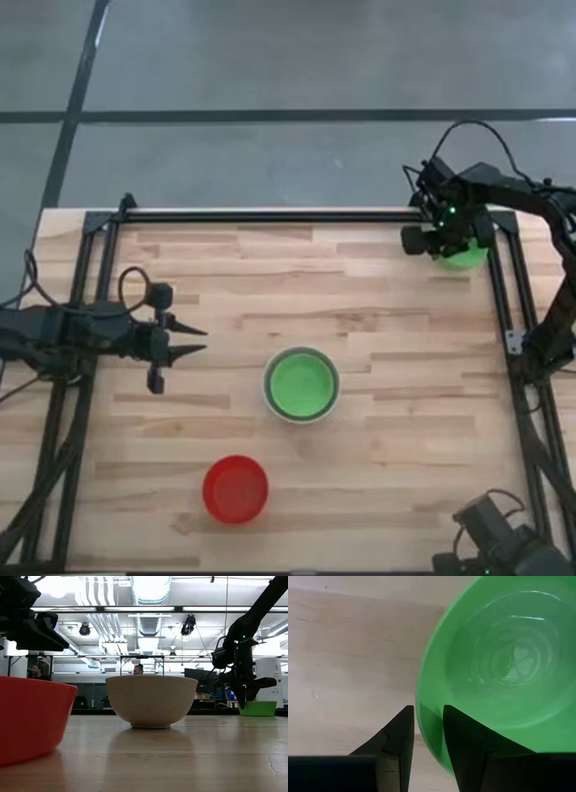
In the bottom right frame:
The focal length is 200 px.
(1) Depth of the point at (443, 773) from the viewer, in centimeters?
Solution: approximately 15.9 cm
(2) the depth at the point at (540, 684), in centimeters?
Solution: approximately 13.0 cm
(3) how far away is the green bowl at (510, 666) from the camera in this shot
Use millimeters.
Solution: approximately 125 mm
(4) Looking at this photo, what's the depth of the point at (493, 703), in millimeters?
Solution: approximately 132 mm
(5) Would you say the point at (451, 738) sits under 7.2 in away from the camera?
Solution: yes
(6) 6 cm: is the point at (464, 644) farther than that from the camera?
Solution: yes
